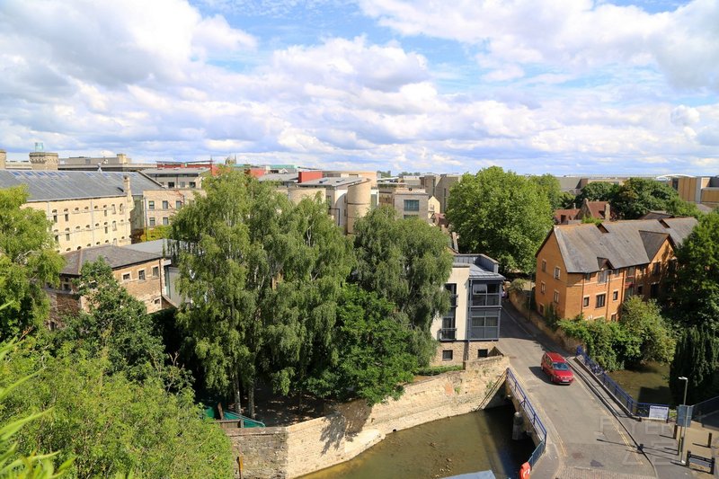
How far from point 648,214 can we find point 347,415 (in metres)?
46.3

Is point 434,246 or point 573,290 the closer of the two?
point 434,246

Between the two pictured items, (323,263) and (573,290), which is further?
(573,290)

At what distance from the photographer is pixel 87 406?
538 inches

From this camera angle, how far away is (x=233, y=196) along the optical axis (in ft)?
73.8

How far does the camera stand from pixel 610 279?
123ft

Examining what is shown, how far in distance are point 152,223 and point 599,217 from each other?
6137cm

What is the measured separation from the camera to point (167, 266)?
33.8m

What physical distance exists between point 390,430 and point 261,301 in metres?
11.2

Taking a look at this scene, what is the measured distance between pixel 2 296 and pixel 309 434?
50.6 feet

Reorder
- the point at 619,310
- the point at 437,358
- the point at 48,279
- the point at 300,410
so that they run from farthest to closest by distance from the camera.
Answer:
the point at 619,310 → the point at 437,358 → the point at 300,410 → the point at 48,279

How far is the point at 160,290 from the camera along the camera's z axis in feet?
108

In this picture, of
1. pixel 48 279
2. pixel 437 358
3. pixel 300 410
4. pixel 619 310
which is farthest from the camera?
pixel 619 310

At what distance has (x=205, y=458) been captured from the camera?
57.9ft

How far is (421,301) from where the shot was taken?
28.5 metres

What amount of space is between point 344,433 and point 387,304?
718 centimetres

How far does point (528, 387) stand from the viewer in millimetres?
29156

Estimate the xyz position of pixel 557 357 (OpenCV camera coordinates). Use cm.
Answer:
(1273, 756, 3092)

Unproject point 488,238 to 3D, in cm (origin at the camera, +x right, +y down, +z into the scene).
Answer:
(1308, -9, 4884)

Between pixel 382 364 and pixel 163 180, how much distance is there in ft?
209

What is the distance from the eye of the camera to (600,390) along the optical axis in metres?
28.6

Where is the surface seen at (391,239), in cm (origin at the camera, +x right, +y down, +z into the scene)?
(190, 0, 2875)

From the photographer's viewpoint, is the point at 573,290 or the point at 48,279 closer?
the point at 48,279
